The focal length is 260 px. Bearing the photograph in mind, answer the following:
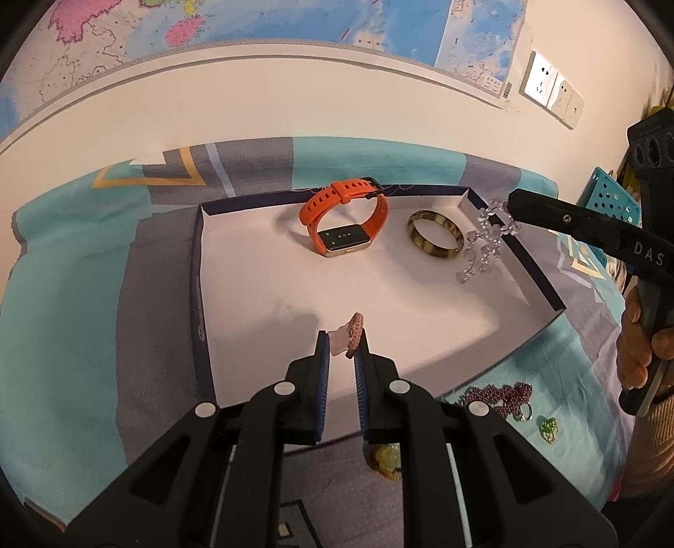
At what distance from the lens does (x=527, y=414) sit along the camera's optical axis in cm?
14.2

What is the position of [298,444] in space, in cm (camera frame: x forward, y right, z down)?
(6.6, -1.2, 5.2)

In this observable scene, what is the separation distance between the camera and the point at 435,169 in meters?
0.324

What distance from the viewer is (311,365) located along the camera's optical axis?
95mm

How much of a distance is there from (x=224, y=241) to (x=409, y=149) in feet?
0.820

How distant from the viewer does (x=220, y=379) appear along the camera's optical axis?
0.438 ft

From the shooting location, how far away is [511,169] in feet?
1.232

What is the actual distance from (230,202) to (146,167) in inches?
4.97

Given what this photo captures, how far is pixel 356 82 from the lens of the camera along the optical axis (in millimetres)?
228

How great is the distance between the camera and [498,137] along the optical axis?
328 mm

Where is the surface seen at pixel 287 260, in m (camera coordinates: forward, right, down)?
(0.198, -0.040, -0.009)

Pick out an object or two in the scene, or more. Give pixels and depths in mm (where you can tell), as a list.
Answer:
- mottled bangle (436, 240)
- teal-and-grey patterned cloth (63, 316)
- small pink ring (356, 333)
- orange-strapped watch (343, 219): 239 mm
- clear-bead bracelet (485, 245)

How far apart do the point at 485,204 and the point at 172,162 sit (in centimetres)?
35.2

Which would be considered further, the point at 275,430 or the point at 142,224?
the point at 142,224

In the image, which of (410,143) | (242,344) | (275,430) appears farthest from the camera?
(410,143)

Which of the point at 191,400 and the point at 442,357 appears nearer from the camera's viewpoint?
the point at 191,400

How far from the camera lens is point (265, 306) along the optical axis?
170 mm

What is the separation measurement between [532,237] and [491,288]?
0.572 ft
